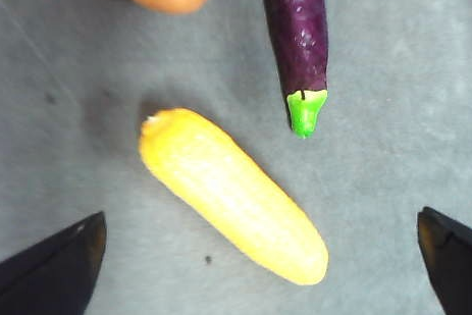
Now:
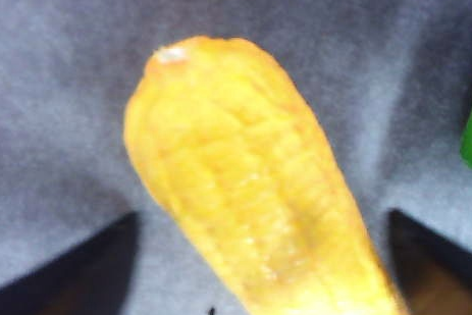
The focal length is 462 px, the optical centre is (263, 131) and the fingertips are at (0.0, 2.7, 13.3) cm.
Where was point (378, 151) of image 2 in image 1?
[259, 146]
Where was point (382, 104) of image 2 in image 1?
[251, 123]
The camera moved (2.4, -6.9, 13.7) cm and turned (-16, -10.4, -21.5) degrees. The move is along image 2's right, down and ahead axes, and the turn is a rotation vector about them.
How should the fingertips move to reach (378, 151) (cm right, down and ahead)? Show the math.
Same point in image 1: (259, 146)
Lens distortion: small
With the camera's turn undone = (259, 146) rotated by (16, 10.4, 21.5) degrees = (363, 30)
Parallax in y = 30 - 151 = -121 px
Pixels from centre = 30 - 131 = -101 px
Depth = (focal length × move down - pixels from centre × move ahead) / parallax = (462 × (-6.9) - (-101) × 13.7) / (-121) = (-3187.8 - (-1383.7)) / (-121) = -1804.1 / (-121) = 14.9 cm
Right of the camera = (x - centre x) × depth / focal length = (378 - 263) × 14.9 / 462 = 3.7 cm
Down from the camera = (y - centre y) × depth / focal length = (151 - 131) × 14.9 / 462 = 0.6 cm
From the fingertips = (right, down, depth) - fingertips = (3.7, 0.6, 14.9) - (0.0, 2.7, 13.3) = (3.7, -2.1, 1.6) cm
Would the fingertips close on that exact spot? no
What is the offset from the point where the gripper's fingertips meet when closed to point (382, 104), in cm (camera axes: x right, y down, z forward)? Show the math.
Same point in image 1: (251, 123)
Lens distortion: small
With the camera's turn undone = (251, 123) rotated by (16, 10.4, 21.5) degrees = (365, 4)
Parallax in y = 4 - 104 = -100 px
Pixels from centre = 4 - 131 = -127 px
Depth = (focal length × move down - pixels from centre × move ahead) / parallax = (462 × (-6.9) - (-127) × 13.7) / (-100) = (-3187.8 - (-1739.9)) / (-100) = -1447.9 / (-100) = 14.5 cm
Right of the camera = (x - centre x) × depth / focal length = (382 - 263) × 14.5 / 462 = 3.7 cm
Down from the camera = (y - centre y) × depth / focal length = (104 - 131) × 14.5 / 462 = -0.8 cm
From the fingertips = (right, down, depth) - fingertips = (3.7, -0.8, 14.5) - (0.0, 2.7, 13.3) = (3.7, -3.5, 1.2) cm
Would the fingertips close on that exact spot? no
